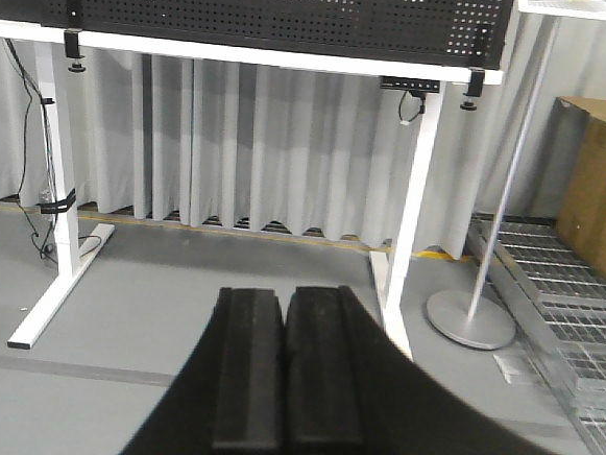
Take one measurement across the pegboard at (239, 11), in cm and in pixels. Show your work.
Actual span ≈ 98.9 cm
Endpoints: (43, 11), (510, 11)
Apparent span = 510 - 43 = 467 px
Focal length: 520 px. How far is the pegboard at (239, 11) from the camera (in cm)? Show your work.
Distance = focal length * actual span / apparent span = 520 * 98.9 / 467 = 110.1 cm
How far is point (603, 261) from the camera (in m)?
1.640
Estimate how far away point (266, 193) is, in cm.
202.1
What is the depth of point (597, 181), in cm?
169.5
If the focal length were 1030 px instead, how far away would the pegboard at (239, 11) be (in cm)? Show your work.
Distance = focal length * actual span / apparent span = 1030 * 98.9 / 467 = 218.1 cm
